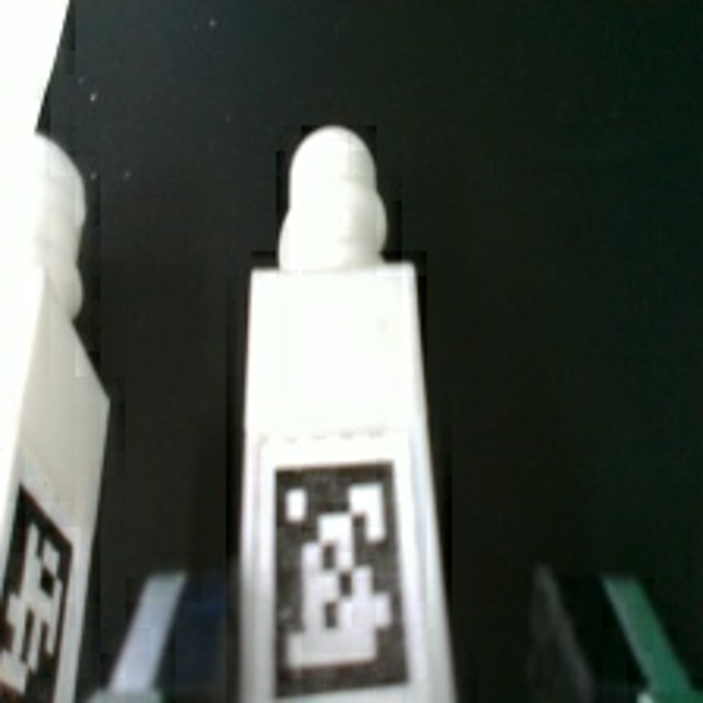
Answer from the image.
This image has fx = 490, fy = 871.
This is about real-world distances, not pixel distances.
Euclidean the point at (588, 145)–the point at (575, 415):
52 millimetres
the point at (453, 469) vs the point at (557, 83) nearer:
the point at (453, 469)
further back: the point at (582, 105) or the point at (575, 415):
the point at (582, 105)
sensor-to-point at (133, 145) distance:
141 millimetres
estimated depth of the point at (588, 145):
144 millimetres
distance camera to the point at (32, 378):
87 millimetres
